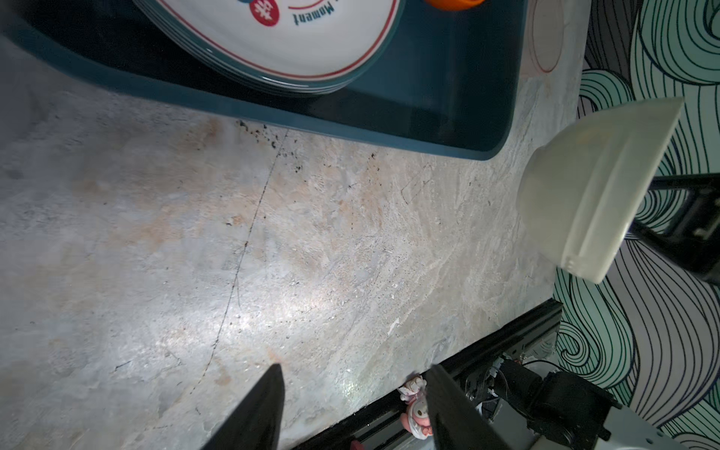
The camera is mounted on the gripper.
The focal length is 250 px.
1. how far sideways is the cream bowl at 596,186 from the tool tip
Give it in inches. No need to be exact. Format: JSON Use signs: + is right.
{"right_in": 5}
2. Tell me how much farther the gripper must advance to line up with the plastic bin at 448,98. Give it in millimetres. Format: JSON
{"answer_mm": 268}
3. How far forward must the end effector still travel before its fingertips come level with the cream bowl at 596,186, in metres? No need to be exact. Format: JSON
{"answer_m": 0.07}
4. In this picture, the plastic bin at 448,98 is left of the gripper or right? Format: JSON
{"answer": "right"}
